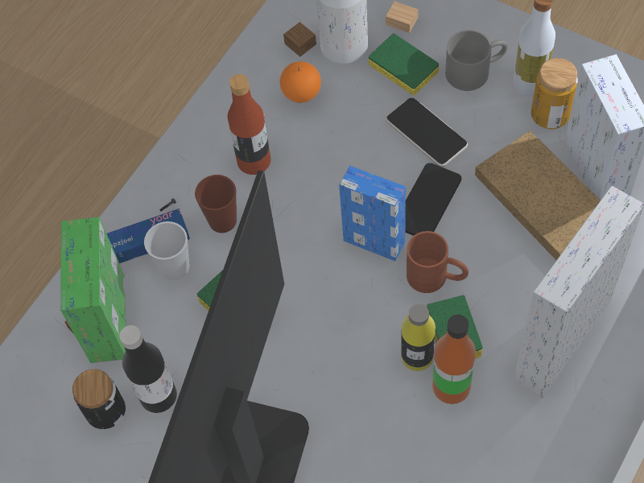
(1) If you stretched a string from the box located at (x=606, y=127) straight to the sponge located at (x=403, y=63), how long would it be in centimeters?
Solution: Just about 44 centimetres.
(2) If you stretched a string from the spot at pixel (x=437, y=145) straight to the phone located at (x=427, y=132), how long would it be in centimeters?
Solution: Just about 3 centimetres.
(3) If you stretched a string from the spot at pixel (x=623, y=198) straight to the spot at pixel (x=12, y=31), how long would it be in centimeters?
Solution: Just about 204 centimetres.
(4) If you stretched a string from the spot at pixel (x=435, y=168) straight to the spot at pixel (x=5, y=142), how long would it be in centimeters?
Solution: Just about 139 centimetres.
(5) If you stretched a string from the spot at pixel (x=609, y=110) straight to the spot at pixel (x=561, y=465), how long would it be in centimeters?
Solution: Just about 55 centimetres.
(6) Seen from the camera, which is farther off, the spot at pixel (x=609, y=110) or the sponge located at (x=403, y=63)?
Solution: The sponge located at (x=403, y=63) is further away.
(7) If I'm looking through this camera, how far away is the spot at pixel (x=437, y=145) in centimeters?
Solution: 210 centimetres, roughly.
